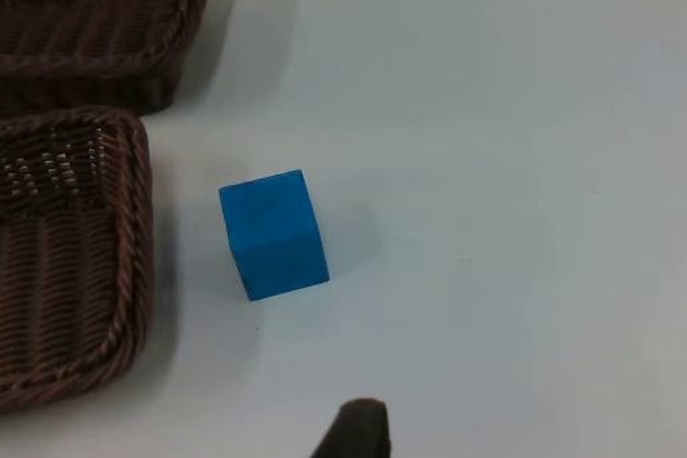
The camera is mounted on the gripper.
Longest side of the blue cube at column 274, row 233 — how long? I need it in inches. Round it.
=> It's about 3 in long.
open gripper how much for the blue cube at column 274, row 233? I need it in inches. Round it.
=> About 2 in across.
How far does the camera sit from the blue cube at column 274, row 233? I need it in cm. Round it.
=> Maybe 44 cm.
